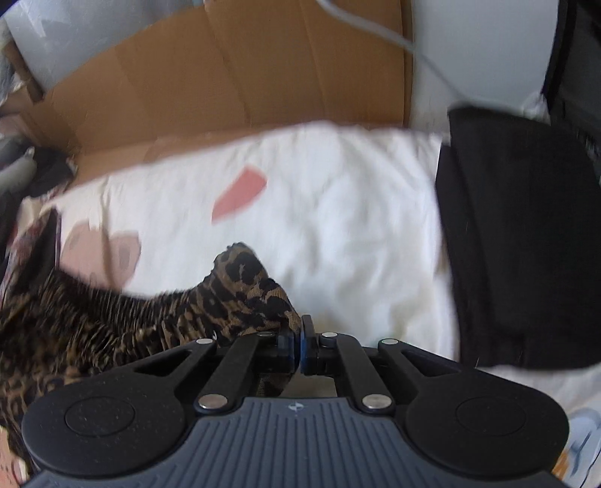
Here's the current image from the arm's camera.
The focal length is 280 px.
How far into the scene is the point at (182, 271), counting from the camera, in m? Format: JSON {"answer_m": 0.287}
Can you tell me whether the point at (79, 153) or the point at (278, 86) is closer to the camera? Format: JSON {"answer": "point at (278, 86)"}
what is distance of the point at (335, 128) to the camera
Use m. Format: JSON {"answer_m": 0.318}
